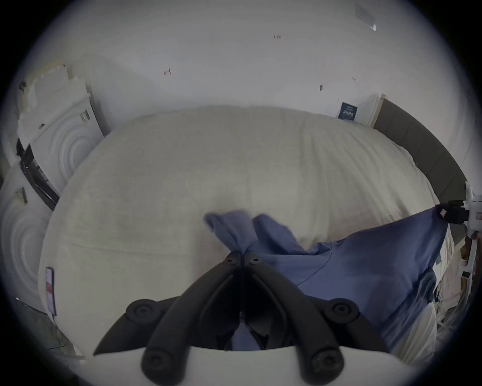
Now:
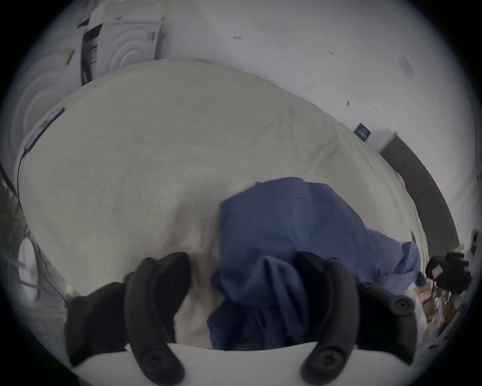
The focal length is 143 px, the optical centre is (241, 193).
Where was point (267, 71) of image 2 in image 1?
[218, 94]
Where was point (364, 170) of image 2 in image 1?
[366, 221]
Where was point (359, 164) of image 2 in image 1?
[358, 217]
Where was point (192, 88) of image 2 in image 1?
[126, 235]
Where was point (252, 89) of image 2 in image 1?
[193, 170]
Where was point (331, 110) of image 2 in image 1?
[305, 104]
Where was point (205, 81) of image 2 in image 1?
[137, 198]
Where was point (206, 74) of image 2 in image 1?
[139, 167]
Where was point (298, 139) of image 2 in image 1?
hidden
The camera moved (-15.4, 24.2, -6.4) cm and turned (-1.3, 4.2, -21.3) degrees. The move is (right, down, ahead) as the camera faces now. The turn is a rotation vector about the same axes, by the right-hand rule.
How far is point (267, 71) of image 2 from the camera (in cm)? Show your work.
Match in image 1: (218, 94)
Lens distortion: too large to triangulate
Depth ≈ 77.6 cm
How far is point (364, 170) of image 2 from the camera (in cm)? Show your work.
Match in image 1: (366, 221)
Lens distortion: too large to triangulate
Depth ≈ 34.6 cm
